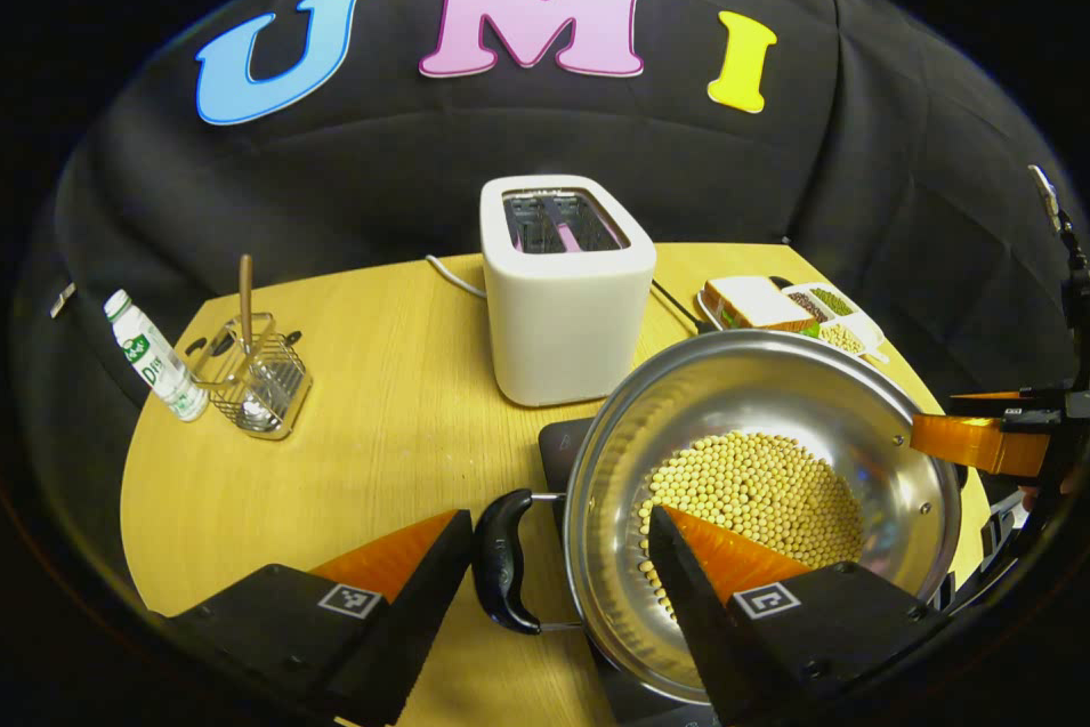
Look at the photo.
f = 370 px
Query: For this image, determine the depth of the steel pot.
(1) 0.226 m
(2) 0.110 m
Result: 1
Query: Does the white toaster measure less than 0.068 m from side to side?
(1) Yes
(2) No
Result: 2
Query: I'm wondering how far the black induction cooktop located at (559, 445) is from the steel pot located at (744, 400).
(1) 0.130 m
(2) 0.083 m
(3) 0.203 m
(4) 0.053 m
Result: 1
